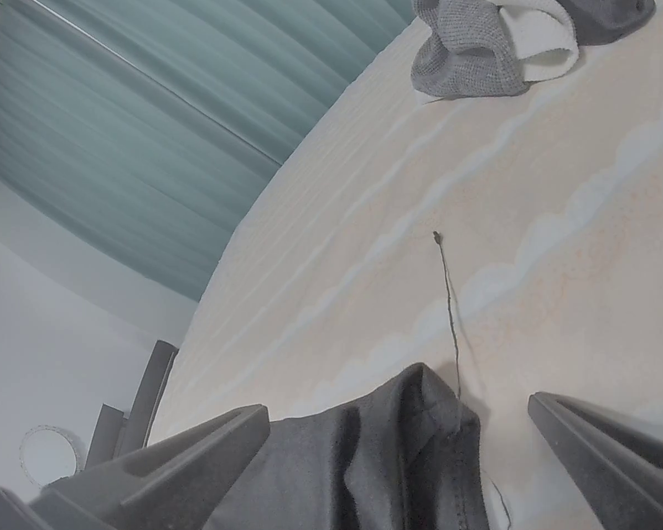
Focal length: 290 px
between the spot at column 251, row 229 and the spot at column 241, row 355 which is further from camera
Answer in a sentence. Given the spot at column 251, row 229 and the spot at column 241, row 355, the farther one from the lens is the spot at column 251, row 229.
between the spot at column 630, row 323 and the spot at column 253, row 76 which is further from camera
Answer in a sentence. Given the spot at column 630, row 323 and the spot at column 253, row 76, the farther one from the lens is the spot at column 253, row 76.
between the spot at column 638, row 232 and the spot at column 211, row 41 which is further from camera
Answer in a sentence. Given the spot at column 638, row 232 and the spot at column 211, row 41, the farther one from the lens is the spot at column 211, row 41.
